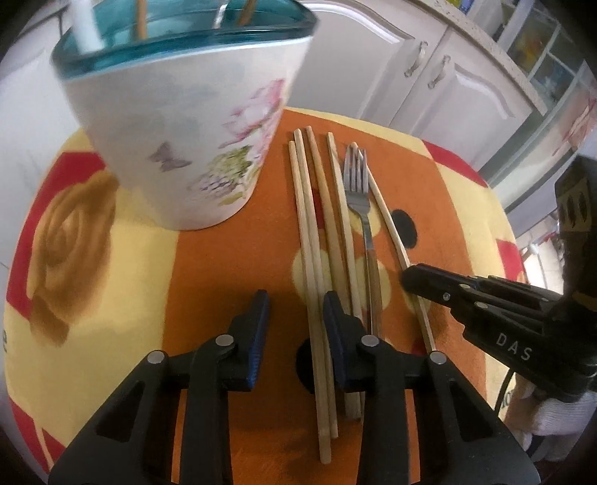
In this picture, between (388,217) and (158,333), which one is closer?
(158,333)

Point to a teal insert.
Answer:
(180,40)

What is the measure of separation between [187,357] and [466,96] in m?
0.728

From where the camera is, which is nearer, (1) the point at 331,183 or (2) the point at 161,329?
(2) the point at 161,329

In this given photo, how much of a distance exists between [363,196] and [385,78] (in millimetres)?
431

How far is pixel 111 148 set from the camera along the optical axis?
0.062 meters

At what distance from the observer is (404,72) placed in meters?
0.371

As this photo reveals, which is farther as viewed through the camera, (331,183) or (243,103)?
(331,183)

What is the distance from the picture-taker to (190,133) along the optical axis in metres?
0.064

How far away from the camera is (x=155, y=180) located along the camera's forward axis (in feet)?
0.269

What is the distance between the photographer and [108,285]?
0.107m

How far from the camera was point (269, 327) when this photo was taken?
0.123 m

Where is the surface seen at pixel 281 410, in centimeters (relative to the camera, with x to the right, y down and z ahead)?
(-0.8, 9.2, 10.2)

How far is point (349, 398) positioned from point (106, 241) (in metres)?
0.184

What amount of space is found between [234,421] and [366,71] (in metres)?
0.592

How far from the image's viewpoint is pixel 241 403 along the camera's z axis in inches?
3.93

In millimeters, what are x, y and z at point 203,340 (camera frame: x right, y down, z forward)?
(-50, 52, 111)

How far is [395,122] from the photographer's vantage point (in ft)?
1.673
